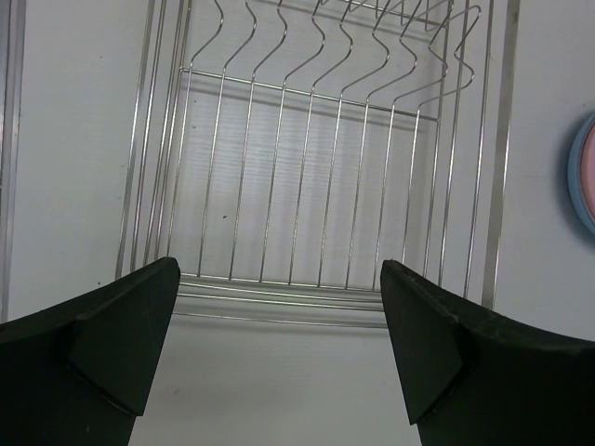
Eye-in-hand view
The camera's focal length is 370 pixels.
- How far does the hand have to reach forward to get level with the rack near (304, 153)? In millimetres, please. Reply in plain English.
- Roughly 224 millimetres ahead of the tips.
- How far must I translate sideways so my jaws align with the rack near (304, 153)? In millimetres, please. Reply in plain English.
- 18 millimetres to the right or so.
